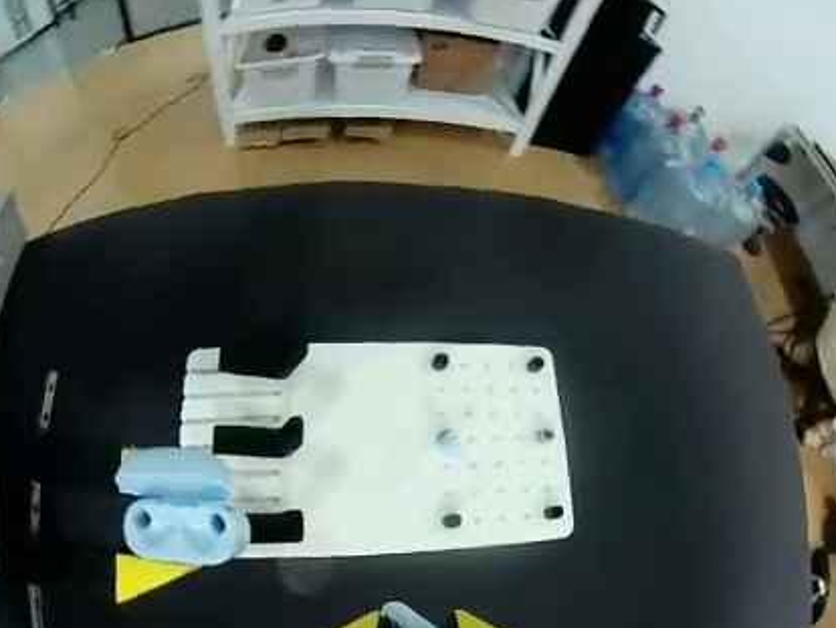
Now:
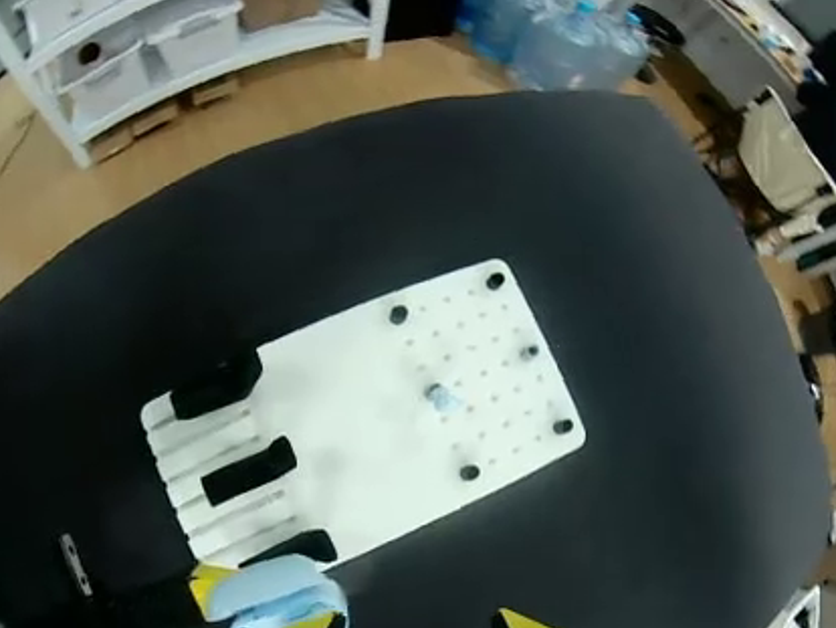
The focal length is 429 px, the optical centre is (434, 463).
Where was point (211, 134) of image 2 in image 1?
[347, 162]
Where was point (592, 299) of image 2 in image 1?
[621, 410]
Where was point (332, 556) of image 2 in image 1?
[296, 538]
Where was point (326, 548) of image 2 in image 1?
[295, 530]
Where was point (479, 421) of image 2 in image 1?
[477, 479]
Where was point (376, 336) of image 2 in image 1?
[414, 372]
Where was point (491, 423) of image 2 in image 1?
[488, 484]
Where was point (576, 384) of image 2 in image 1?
[579, 480]
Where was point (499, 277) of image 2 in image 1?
[540, 363]
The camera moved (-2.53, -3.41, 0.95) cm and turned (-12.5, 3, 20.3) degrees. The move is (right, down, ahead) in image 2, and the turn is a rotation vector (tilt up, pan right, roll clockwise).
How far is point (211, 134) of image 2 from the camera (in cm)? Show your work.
In image 1: (347, 162)
Lens distortion: too large to triangulate
Estimated depth: about 93.7 cm
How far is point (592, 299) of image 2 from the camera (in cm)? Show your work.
In image 1: (621, 410)
Lens distortion: too large to triangulate
Estimated depth: about 32.4 cm
